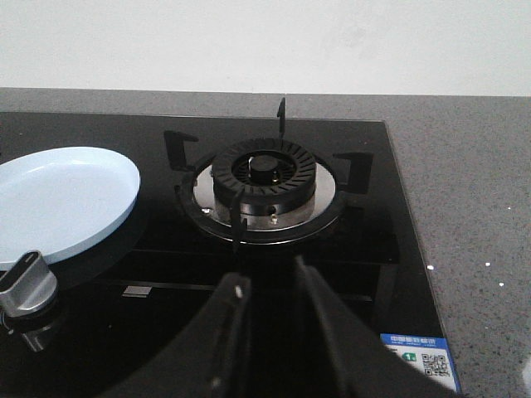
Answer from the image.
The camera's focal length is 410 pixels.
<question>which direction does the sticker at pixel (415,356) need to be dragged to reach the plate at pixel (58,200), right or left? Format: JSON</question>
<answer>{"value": "left"}</answer>
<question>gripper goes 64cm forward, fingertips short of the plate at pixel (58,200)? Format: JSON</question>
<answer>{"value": false}</answer>
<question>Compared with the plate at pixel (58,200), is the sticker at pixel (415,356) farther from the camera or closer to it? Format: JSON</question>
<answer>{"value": "closer"}</answer>
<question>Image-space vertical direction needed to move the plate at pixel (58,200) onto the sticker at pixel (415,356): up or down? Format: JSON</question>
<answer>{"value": "down"}</answer>
